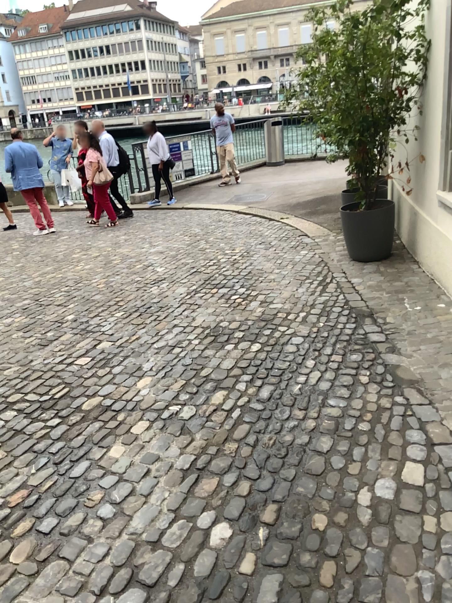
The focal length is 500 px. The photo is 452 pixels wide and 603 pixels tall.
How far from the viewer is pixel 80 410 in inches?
113

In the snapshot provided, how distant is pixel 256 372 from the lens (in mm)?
3143

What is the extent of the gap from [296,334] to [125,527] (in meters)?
1.97

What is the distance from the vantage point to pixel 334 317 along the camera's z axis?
383cm

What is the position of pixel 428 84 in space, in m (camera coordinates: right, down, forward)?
(1.67, -1.73, 4.10)

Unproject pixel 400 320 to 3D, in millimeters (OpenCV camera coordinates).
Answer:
(1285, 187, 3654)

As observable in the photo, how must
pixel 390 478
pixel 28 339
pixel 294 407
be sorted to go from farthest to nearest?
pixel 28 339, pixel 294 407, pixel 390 478

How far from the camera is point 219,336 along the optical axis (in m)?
3.68

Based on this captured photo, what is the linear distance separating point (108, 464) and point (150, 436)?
0.27 m

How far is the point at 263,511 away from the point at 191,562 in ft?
1.19

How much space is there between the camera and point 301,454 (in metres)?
2.34

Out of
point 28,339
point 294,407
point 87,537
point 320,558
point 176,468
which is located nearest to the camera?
point 320,558

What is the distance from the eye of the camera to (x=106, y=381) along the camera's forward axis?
10.4 ft

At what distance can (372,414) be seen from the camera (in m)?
2.59

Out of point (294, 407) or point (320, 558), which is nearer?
point (320, 558)

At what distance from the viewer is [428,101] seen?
163 inches

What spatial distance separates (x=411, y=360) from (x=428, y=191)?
189 cm

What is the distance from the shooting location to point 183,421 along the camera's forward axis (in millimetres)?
2686

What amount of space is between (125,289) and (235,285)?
3.64ft

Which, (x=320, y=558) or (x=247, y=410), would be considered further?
(x=247, y=410)

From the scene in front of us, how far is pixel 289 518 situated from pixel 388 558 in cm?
39

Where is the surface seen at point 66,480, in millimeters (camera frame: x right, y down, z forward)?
(-737, 859, 2307)

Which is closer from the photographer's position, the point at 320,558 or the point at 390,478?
the point at 320,558
